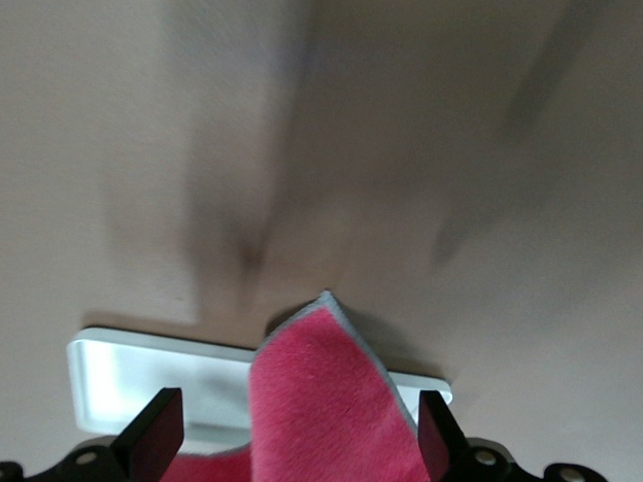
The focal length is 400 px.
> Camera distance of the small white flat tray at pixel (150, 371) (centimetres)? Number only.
25.2
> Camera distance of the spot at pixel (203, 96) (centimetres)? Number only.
15.0
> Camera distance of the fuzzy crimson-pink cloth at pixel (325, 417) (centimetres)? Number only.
19.4
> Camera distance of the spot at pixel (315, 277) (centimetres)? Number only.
21.0
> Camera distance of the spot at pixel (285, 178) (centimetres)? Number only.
17.3
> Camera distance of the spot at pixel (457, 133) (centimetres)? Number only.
16.2
